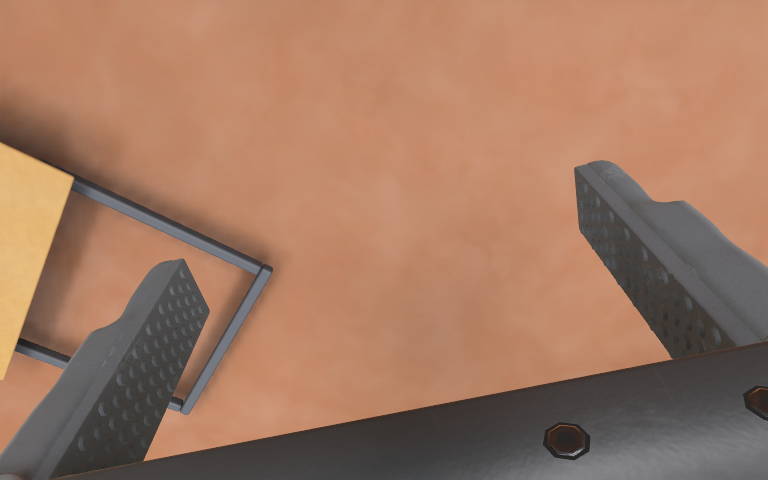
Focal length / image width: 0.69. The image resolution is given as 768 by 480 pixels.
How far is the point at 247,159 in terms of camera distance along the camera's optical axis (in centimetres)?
33.8

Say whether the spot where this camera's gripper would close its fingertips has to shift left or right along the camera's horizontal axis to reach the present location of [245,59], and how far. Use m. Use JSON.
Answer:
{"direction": "left", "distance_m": 0.079}

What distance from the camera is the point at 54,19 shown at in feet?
0.972

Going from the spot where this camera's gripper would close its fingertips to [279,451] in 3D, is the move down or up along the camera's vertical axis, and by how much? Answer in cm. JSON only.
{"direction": "down", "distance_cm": 2.5}

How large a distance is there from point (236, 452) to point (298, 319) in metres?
0.338

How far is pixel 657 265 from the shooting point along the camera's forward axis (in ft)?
0.331

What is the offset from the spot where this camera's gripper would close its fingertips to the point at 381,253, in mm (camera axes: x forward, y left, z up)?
(220, 1, -8)

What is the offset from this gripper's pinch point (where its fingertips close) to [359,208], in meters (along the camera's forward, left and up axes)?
(0.203, 0.015, 0.022)

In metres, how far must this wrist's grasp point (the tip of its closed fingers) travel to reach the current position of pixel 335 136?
0.193

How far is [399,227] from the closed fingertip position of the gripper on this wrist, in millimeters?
211

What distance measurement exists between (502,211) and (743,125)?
0.511 ft

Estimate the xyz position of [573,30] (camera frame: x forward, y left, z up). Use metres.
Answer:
(0.304, -0.108, 0.119)

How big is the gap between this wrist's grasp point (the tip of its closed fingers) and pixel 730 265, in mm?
86

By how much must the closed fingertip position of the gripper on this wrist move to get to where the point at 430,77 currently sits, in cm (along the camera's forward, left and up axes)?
(16.2, -2.9, 9.7)

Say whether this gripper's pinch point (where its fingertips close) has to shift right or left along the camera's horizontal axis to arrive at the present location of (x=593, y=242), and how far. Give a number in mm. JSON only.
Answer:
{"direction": "right", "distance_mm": 55}

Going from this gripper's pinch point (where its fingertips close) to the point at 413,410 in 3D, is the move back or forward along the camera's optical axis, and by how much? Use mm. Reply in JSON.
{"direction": "back", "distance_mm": 87}

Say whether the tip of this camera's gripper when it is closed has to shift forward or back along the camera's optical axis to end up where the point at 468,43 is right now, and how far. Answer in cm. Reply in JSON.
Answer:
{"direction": "forward", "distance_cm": 15.4}

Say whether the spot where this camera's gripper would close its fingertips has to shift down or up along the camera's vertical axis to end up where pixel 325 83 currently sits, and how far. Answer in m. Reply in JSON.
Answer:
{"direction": "up", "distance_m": 0.094}

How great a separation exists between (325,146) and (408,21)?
3.49 inches

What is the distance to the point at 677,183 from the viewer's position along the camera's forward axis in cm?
35.1
